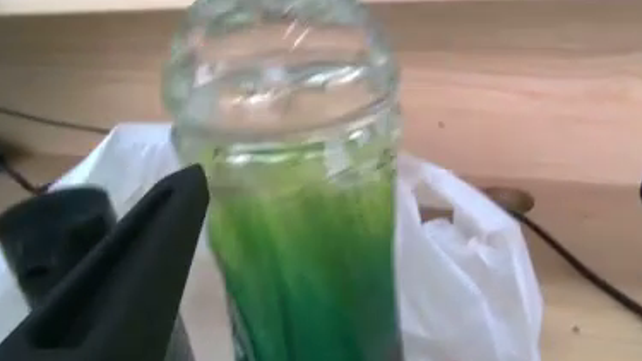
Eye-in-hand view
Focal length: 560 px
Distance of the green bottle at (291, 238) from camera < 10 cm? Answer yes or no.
No
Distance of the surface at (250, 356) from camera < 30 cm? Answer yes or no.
Yes
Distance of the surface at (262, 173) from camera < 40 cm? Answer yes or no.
Yes
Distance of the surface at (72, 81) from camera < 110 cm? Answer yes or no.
Yes
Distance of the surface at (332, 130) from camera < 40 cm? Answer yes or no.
Yes
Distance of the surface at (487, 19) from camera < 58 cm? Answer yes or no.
Yes
